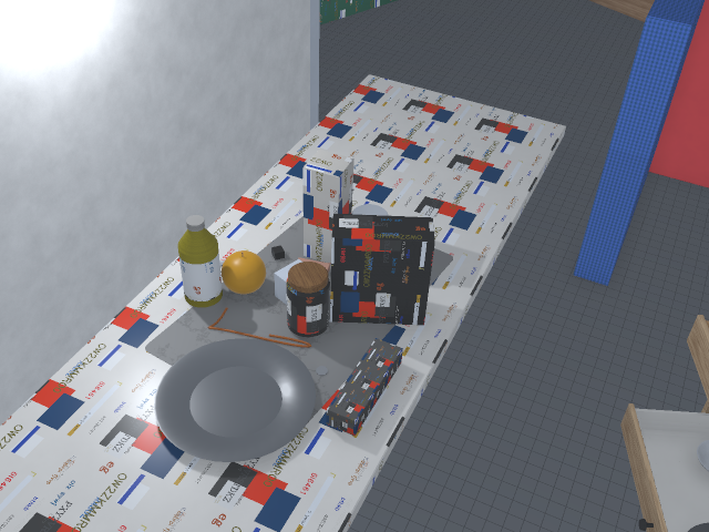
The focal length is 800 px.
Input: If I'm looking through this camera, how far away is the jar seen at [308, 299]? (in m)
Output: 1.33 metres
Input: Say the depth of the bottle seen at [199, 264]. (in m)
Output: 1.37 metres
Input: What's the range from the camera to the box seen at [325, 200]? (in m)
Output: 1.45 metres
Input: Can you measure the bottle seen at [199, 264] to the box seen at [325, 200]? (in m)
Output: 0.25 metres
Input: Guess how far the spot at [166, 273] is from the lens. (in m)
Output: 1.51 metres
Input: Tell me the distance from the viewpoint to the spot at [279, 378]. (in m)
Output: 1.31 metres
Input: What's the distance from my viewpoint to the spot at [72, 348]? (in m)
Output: 1.65 metres
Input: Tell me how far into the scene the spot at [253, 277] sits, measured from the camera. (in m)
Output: 1.43 metres
